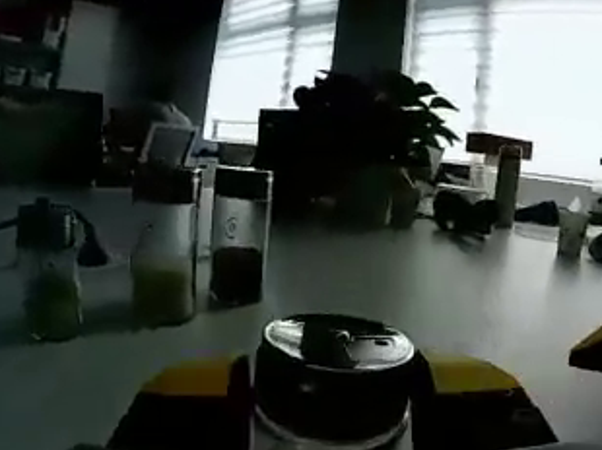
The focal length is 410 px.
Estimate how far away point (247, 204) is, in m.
0.351
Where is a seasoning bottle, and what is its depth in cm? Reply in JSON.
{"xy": [239, 189], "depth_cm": 34.9}
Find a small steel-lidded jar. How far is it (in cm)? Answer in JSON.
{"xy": [334, 373], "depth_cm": 8.9}
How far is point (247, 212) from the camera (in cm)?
35.1
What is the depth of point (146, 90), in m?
4.871
